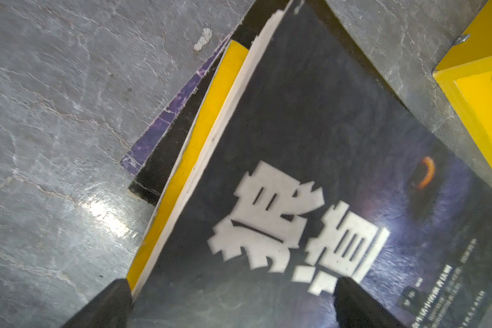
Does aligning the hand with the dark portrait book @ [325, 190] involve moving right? yes
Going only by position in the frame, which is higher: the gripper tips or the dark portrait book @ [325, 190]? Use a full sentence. In the frame, the dark portrait book @ [325, 190] appears higher than the gripper tips.
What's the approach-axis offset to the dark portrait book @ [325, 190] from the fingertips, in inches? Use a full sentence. The remaining forward travel before the fingers are even with the dark portrait book @ [325, 190] is 1.1in.
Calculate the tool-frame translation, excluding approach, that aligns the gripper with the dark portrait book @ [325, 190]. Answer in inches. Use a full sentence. To center the dark portrait book @ [325, 190] on the tool axis, the gripper moves 1.9in right and 1.2in up.
